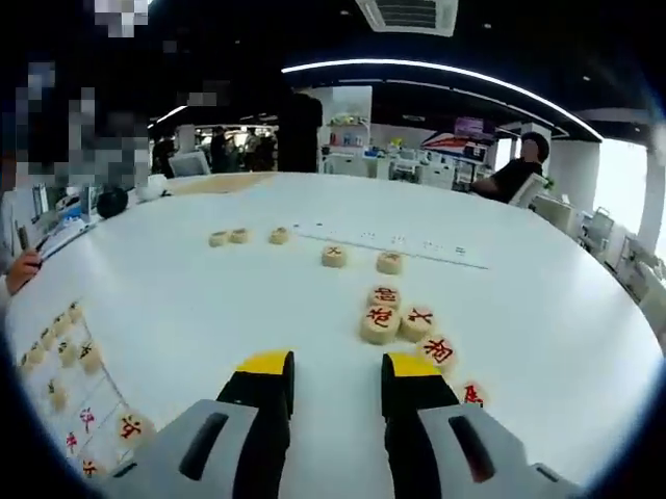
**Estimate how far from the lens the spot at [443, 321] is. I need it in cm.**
15cm

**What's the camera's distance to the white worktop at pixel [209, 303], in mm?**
160mm

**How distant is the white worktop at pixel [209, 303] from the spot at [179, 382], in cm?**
8cm

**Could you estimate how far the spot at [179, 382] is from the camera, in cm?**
9cm

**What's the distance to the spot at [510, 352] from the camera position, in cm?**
11cm

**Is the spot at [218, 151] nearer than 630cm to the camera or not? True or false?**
True

